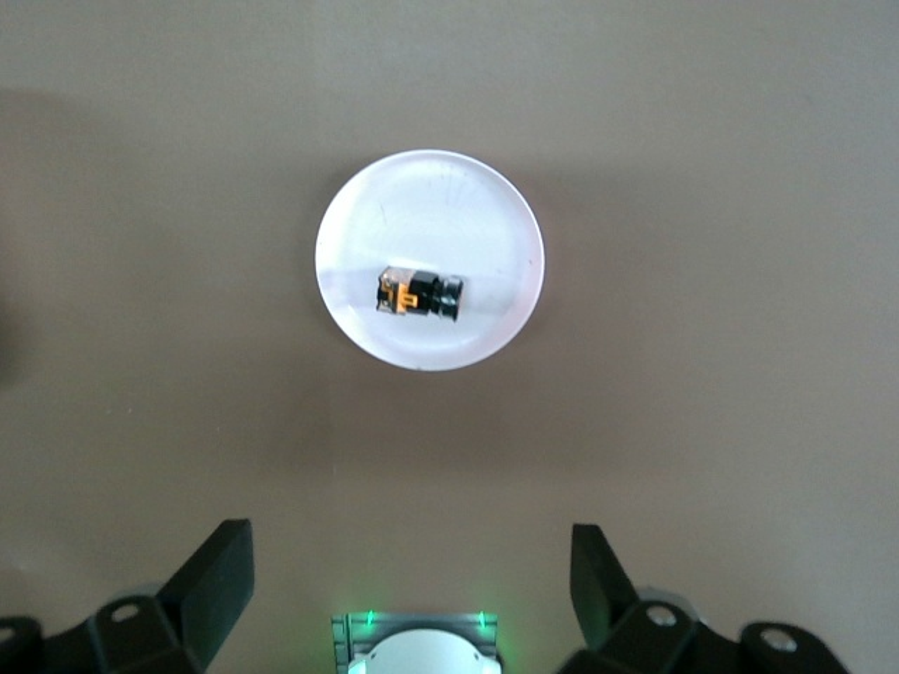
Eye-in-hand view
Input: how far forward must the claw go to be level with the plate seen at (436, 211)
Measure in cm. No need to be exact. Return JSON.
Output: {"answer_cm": 29}
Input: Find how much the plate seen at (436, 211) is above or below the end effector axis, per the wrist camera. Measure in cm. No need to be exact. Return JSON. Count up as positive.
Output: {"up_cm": 13}
